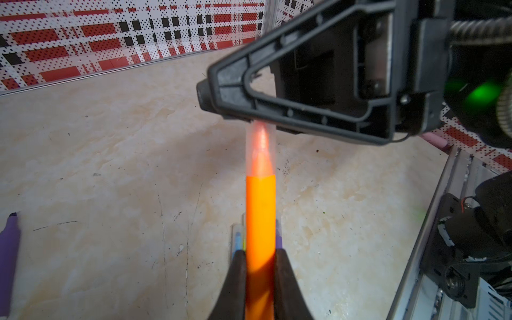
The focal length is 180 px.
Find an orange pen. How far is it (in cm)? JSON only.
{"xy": [256, 201], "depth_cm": 7.7}
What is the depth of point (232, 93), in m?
0.067
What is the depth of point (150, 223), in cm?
25.9
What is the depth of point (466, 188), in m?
0.404
